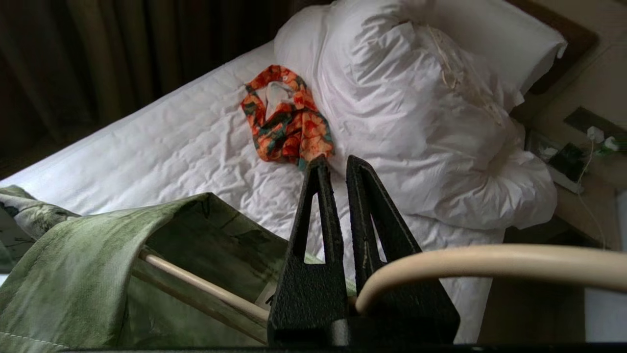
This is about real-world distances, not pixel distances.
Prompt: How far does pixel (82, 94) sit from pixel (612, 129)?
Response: 8.2 feet

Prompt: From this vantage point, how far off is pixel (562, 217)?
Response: 4.3 feet

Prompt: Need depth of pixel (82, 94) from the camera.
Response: 5.1 feet

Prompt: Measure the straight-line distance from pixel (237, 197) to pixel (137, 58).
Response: 3.6 feet

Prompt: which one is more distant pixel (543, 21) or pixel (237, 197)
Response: Pixel (543, 21)

